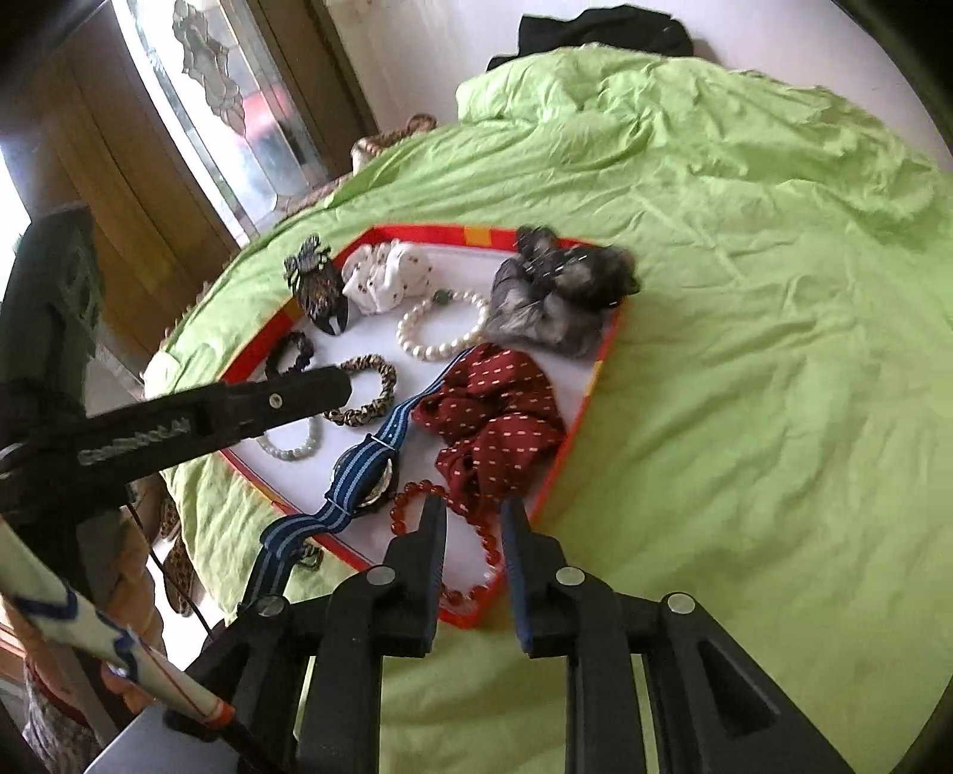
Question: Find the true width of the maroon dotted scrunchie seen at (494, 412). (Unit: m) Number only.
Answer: 0.06

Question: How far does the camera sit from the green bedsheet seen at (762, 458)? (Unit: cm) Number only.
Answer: 16

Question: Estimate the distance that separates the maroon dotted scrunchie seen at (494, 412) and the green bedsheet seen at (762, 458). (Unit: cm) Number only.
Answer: 16

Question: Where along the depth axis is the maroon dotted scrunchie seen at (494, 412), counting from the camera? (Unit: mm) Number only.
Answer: 188

